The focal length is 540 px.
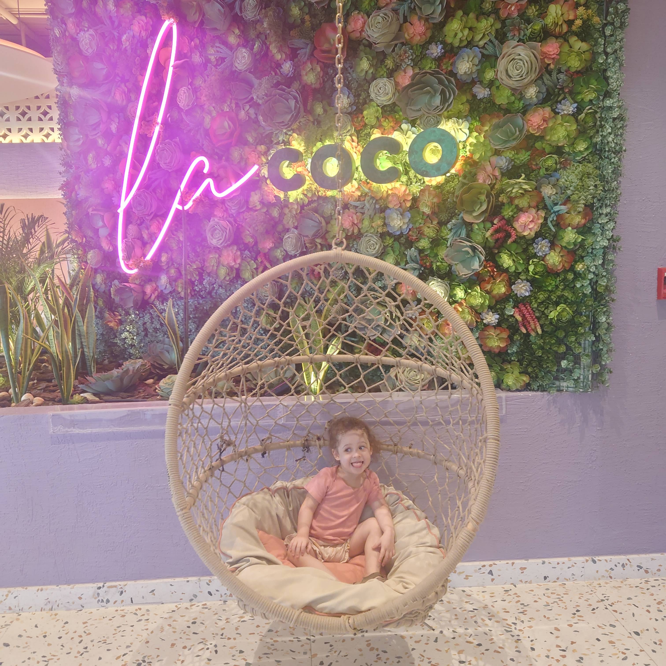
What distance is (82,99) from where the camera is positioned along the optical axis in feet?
8.21

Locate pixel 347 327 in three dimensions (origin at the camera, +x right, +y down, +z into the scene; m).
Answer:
(0.07, -0.03, 2.47)

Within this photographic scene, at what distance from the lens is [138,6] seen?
2428mm

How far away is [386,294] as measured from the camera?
232cm

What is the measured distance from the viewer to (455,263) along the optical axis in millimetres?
2287

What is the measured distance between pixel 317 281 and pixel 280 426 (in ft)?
2.26

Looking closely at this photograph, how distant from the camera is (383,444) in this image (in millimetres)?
2074

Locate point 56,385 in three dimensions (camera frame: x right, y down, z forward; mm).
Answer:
(-1288, 246, 2510)

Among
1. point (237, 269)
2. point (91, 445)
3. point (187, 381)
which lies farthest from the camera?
point (237, 269)

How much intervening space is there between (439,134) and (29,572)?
2.41m

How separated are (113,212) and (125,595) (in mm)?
1673

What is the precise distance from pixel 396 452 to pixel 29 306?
5.69 ft

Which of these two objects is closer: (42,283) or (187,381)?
(187,381)

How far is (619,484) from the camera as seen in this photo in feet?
7.48

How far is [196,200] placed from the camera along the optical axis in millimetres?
2469

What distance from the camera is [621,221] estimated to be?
218 centimetres

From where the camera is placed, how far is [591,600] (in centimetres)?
211

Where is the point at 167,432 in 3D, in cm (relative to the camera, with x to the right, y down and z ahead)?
(-48, 29, 157)

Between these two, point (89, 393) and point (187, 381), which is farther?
point (89, 393)

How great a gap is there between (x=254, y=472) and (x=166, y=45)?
1900 millimetres

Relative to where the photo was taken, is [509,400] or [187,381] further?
[509,400]

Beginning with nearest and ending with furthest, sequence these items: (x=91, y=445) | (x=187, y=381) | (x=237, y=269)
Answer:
1. (x=187, y=381)
2. (x=91, y=445)
3. (x=237, y=269)

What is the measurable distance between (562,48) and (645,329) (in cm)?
117
